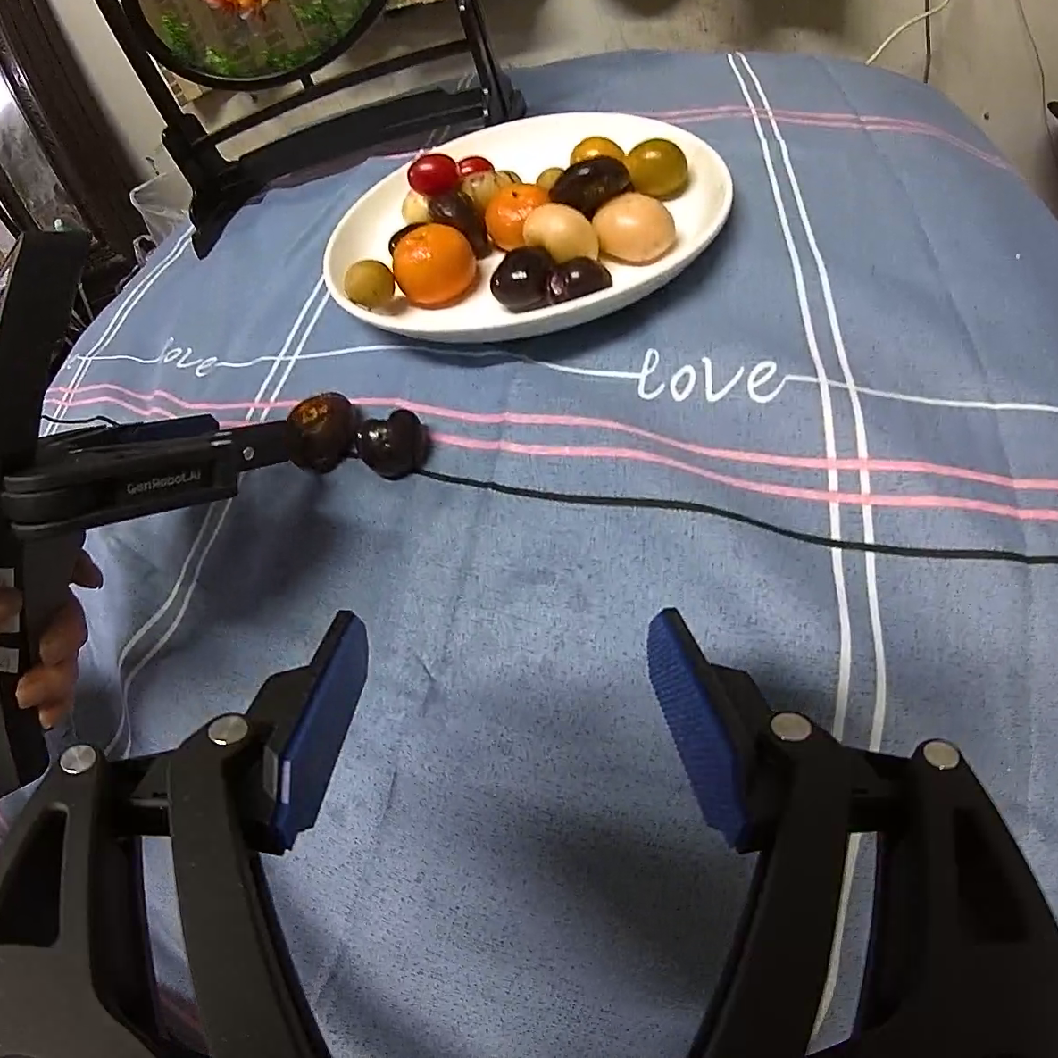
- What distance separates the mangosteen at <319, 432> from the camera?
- Approx. 25 cm
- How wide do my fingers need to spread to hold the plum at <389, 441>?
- Approx. 3 cm
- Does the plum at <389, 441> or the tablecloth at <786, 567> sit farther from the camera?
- The plum
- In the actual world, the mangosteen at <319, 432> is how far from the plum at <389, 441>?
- Approx. 4 cm
